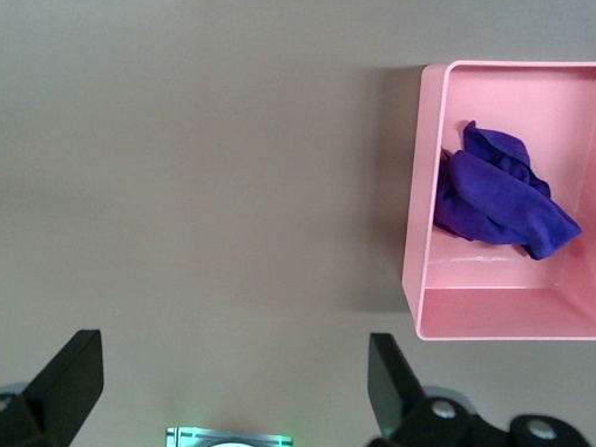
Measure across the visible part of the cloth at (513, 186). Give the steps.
True size ~ 12.0 cm
Edges: (493, 243), (527, 151)
Size in pixels = sqrt((527 - 493)**2 + (243 - 151)**2) = 98 px
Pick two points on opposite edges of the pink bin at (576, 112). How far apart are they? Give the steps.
True size ~ 32.8 cm
Edges: (522, 62), (522, 338)
Size in pixels = 338 - 62 = 276 px
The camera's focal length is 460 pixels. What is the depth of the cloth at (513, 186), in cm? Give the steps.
Distance = focal length * true size / size in pixels = 460 * 12.0 / 98 = 56.3 cm
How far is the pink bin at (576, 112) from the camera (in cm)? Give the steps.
Distance = focal length * true size / size in pixels = 460 * 32.8 / 276 = 54.7 cm
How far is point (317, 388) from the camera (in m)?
0.674
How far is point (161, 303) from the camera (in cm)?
63.2
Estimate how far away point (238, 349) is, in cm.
65.3
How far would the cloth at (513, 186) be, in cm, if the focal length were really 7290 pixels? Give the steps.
Distance = focal length * true size / size in pixels = 7290 * 12.0 / 98 = 892.7 cm
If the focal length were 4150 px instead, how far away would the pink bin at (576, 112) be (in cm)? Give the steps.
Distance = focal length * true size / size in pixels = 4150 * 32.8 / 276 = 493.2 cm
